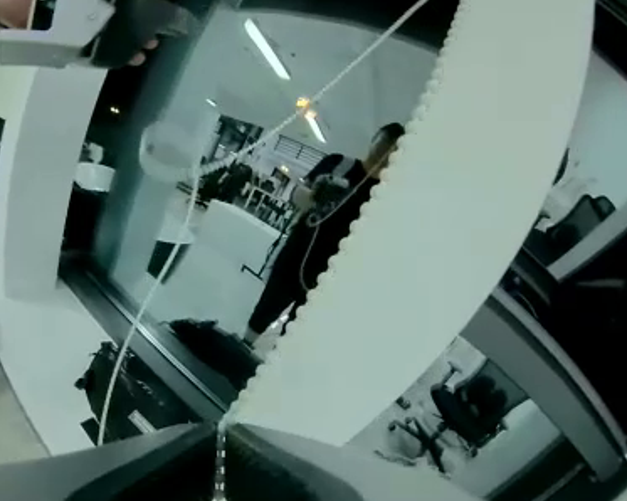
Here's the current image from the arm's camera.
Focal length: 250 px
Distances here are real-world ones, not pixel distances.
Q1. If I drew a straight line from pixel (135, 377) to pixel (100, 249), how long would it be?
A1. about 68.4 centimeters

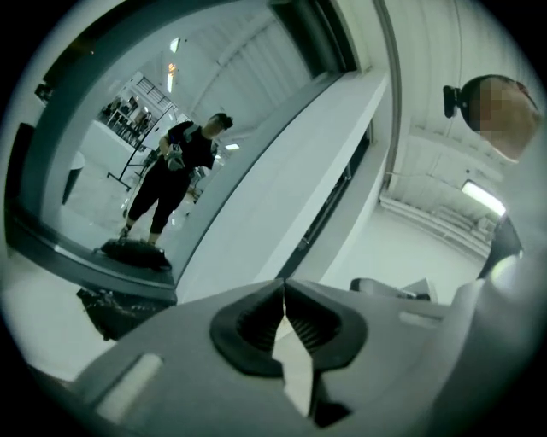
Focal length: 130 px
Q2. If I drew a straight line from pixel (212, 228) to pixel (377, 224), how long would it be?
A2. about 267.7 centimeters

